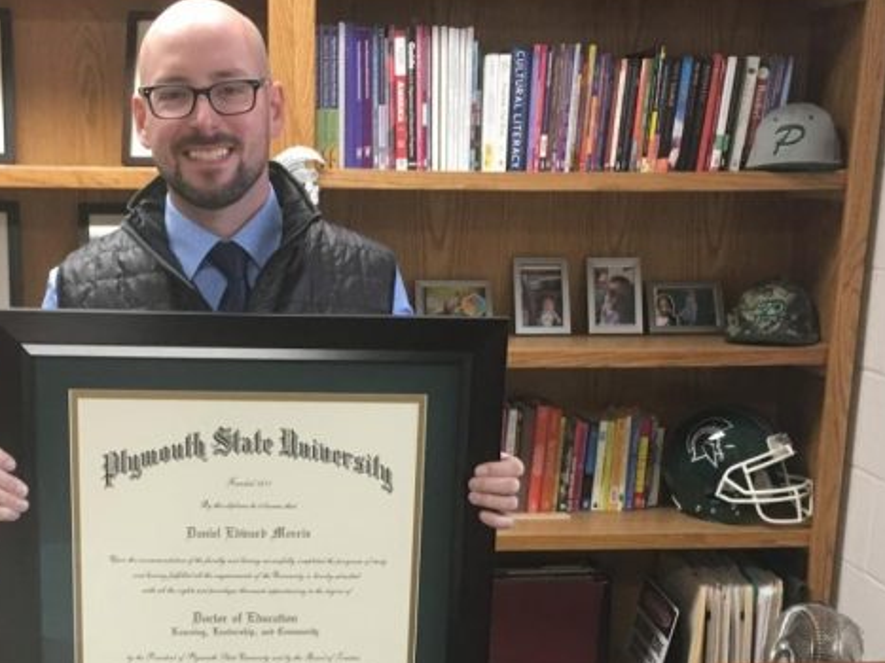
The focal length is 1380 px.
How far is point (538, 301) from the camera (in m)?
2.863
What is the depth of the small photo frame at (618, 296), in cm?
288.5
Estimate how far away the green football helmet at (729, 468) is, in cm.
276.2
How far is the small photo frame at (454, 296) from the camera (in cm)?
285.4
